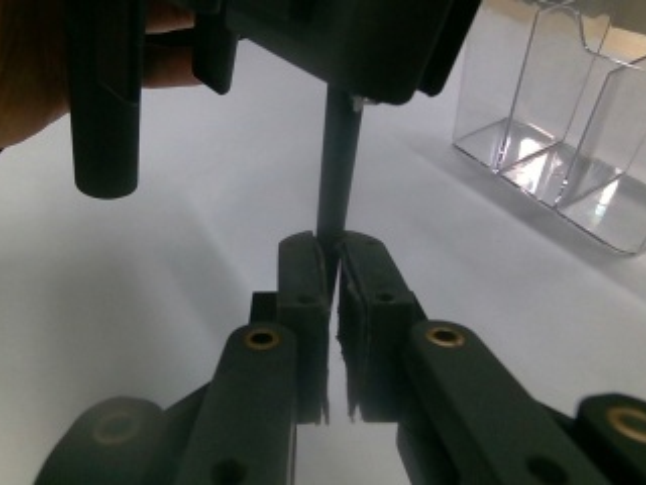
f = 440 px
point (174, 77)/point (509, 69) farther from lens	Point (509, 69)
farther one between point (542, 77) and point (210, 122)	Point (210, 122)
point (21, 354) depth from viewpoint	21 centimeters
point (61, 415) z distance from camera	18 centimeters
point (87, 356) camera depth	20 centimeters
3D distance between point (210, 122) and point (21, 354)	22 centimeters
